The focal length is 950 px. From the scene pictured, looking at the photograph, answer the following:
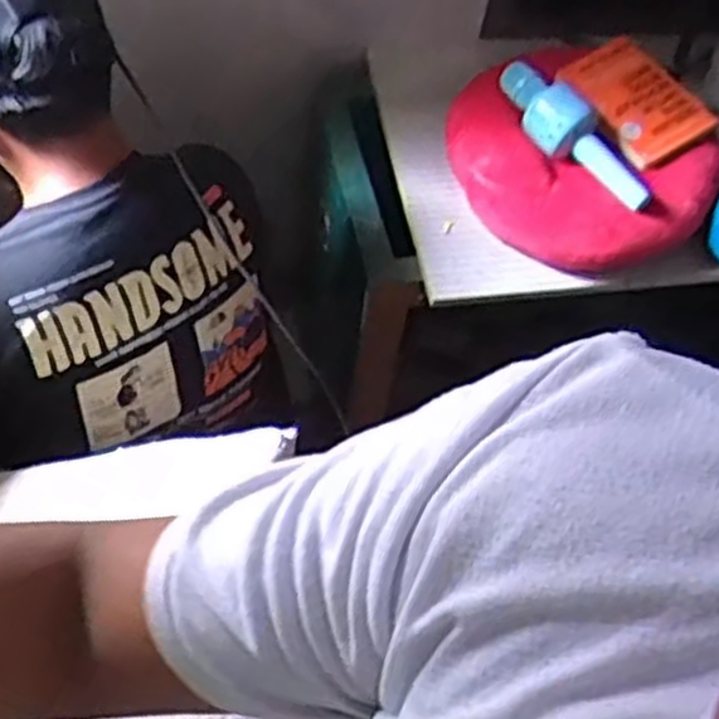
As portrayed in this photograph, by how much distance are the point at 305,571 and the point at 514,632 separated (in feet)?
0.297

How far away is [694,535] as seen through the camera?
23.6 centimetres

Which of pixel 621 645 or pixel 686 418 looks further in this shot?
pixel 686 418

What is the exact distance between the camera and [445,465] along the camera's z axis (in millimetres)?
281

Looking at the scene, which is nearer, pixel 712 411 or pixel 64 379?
pixel 712 411

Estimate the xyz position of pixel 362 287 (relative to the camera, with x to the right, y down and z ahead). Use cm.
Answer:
(0.3, -10.2, 134.7)

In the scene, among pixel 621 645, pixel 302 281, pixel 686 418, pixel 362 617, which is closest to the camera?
pixel 621 645

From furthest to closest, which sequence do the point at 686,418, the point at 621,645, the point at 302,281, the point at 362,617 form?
the point at 302,281 → the point at 362,617 → the point at 686,418 → the point at 621,645

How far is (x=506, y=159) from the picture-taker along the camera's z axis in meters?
1.215

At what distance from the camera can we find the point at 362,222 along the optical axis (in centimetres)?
133.2

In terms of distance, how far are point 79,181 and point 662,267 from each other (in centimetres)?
74.5

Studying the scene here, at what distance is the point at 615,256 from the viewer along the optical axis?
4.038 feet

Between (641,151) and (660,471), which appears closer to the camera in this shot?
(660,471)

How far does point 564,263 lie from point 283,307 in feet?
1.344

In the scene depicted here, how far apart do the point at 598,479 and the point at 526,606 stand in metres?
0.038

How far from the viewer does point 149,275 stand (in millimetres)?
1038

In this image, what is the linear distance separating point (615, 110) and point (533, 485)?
108.6 cm

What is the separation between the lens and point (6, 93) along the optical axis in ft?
3.040

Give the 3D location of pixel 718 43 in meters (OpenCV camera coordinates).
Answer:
(0.543, -0.478, 1.443)

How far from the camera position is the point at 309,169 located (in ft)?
4.507

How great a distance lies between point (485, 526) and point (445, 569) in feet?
0.056

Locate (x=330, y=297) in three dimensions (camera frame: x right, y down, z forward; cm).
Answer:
(-4.2, -9.0, 137.3)

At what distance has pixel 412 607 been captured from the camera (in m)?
0.271
